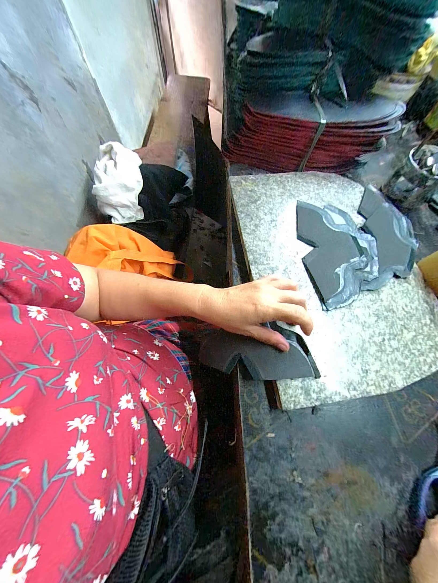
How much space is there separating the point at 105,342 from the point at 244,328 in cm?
18.4

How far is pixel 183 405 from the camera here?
0.291m

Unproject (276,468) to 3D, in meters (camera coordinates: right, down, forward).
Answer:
(0.066, 0.202, 0.214)

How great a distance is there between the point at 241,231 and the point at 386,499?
1.258 feet

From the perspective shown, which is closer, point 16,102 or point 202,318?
point 202,318

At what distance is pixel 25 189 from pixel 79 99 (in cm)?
43.8

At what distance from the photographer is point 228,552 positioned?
2.186 feet

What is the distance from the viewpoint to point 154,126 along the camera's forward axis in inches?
40.39

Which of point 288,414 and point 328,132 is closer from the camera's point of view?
point 288,414

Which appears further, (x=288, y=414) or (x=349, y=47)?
(x=349, y=47)

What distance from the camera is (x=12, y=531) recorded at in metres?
0.121

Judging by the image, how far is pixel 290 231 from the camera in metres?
0.324

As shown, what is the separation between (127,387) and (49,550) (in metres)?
0.132

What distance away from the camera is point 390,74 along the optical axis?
1.293ft

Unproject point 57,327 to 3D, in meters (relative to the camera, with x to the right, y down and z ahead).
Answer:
(-0.171, 0.038, 0.199)

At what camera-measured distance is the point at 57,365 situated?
0.182 meters

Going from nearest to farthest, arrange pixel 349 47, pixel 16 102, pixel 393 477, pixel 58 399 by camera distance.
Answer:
1. pixel 58 399
2. pixel 393 477
3. pixel 349 47
4. pixel 16 102

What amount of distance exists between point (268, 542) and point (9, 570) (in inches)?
8.36

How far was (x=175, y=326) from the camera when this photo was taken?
1.458ft

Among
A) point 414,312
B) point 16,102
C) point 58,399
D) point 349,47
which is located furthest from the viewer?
point 16,102

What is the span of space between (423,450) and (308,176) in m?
0.460

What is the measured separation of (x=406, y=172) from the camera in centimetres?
34.6

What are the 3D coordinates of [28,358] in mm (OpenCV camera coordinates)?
(-170, 59, 167)
